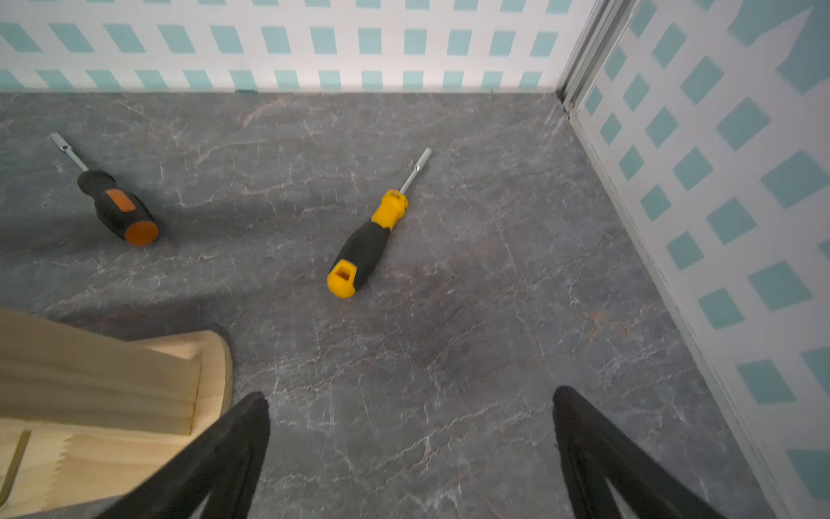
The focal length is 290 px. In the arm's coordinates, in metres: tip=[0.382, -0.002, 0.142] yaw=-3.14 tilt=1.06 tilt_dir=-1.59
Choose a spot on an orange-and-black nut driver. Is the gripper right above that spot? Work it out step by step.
Orange-and-black nut driver: pixel (122, 211)
Where the gripper would land: (401, 441)
Error right in the picture ~ -0.247 m
Error up in the picture ~ 0.155 m
Picture right, in the arm's axes = (cos(yaw), sin(yaw)) = (cos(-3.14), sin(-3.14)) = (-1.000, -0.002)
Picture up, in the arm's axes = (-sin(yaw), cos(yaw)) = (0.002, -1.000)
Move = error right * picture right + error up * picture up = -0.247 * (-1.000, -0.002) + 0.155 * (0.002, -1.000) = (0.247, -0.155) m
New position = tip + move = (0.382, -0.002) + (0.247, -0.155) = (0.629, -0.157) m
Distance to move = sqrt(0.247**2 + (-0.155)**2) = 0.292 m
Lined up (within 0.02 m)? 0.292 >= 0.02, so no
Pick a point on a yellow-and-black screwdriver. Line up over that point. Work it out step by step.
Yellow-and-black screwdriver: pixel (359, 258)
Where the gripper would land: (401, 441)
Error right in the picture ~ -0.039 m
Error up in the picture ~ 0.122 m
Picture right, in the arm's axes = (cos(yaw), sin(yaw)) = (cos(-3.14), sin(-3.14)) = (-1.000, -0.002)
Picture up, in the arm's axes = (-sin(yaw), cos(yaw)) = (0.002, -1.000)
Move = error right * picture right + error up * picture up = -0.039 * (-1.000, -0.002) + 0.122 * (0.002, -1.000) = (0.039, -0.122) m
New position = tip + move = (0.382, -0.002) + (0.039, -0.122) = (0.421, -0.124) m
Distance to move = sqrt(0.039**2 + (-0.122)**2) = 0.128 m
Lined up before moving (within 0.02 m)? 0.128 >= 0.02, so no
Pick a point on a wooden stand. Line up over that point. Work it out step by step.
Wooden stand: pixel (113, 402)
Where the gripper would land: (401, 441)
Error right in the picture ~ -0.143 m
Error up in the picture ~ 0.010 m
Picture right, in the arm's axes = (cos(yaw), sin(yaw)) = (cos(-3.14), sin(-3.14)) = (-1.000, -0.002)
Picture up, in the arm's axes = (-sin(yaw), cos(yaw)) = (0.002, -1.000)
Move = error right * picture right + error up * picture up = -0.143 * (-1.000, -0.002) + 0.010 * (0.002, -1.000) = (0.143, -0.010) m
New position = tip + move = (0.382, -0.002) + (0.143, -0.010) = (0.525, -0.012) m
Distance to move = sqrt(0.143**2 + (-0.010)**2) = 0.143 m
Lined up before moving (within 0.02 m)? 0.143 >= 0.02, so no
